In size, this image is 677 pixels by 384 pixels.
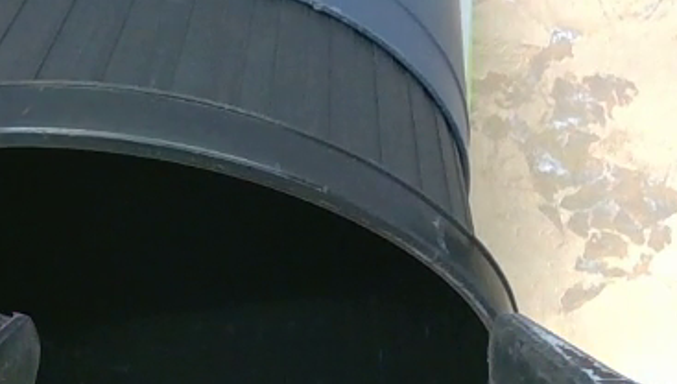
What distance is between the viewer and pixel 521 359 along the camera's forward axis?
128mm

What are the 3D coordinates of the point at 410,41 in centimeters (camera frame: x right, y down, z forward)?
(2.2, -4.7, 25.2)

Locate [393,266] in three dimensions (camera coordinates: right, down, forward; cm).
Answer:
(2.4, 3.3, 35.4)

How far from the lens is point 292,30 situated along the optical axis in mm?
216

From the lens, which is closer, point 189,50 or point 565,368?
point 565,368

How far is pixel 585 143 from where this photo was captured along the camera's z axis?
54.8 centimetres

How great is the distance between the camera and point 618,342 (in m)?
0.502

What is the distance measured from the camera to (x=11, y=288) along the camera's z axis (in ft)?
1.105

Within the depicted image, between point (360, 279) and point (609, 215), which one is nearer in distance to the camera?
point (360, 279)

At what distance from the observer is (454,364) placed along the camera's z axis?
1.010 feet

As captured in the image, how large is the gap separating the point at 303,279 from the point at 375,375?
6.2cm

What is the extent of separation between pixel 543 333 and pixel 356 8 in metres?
0.135

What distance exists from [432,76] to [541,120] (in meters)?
0.316

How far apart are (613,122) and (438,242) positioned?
0.404m

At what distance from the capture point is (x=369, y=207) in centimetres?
17.8

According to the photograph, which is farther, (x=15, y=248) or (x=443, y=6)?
(x=15, y=248)

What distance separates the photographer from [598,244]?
20.60 inches

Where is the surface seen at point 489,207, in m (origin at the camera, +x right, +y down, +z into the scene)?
(0.098, 0.010, 0.527)

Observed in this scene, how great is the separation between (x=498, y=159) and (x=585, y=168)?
0.192ft

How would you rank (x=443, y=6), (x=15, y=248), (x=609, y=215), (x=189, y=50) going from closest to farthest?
(x=189, y=50) < (x=443, y=6) < (x=15, y=248) < (x=609, y=215)

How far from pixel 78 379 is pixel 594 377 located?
0.930 ft

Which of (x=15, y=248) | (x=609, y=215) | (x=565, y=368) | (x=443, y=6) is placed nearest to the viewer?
(x=565, y=368)

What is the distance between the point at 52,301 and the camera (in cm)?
35.0
